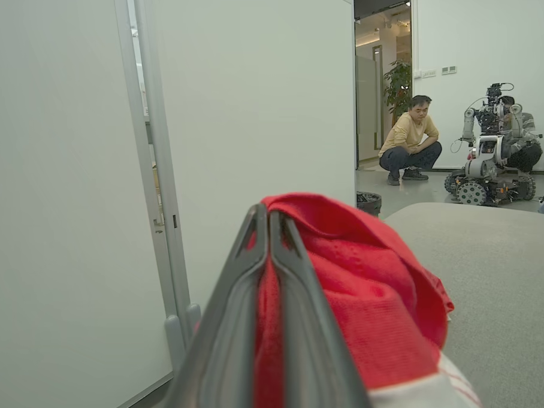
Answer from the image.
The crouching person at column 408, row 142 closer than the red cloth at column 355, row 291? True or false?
False
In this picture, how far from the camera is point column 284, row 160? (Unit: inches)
About 41 inches
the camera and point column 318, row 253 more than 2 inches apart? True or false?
True
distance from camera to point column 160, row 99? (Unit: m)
About 0.70 meters
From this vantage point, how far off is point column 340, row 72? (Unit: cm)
About 127 centimeters
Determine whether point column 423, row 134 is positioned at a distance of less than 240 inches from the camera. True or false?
True
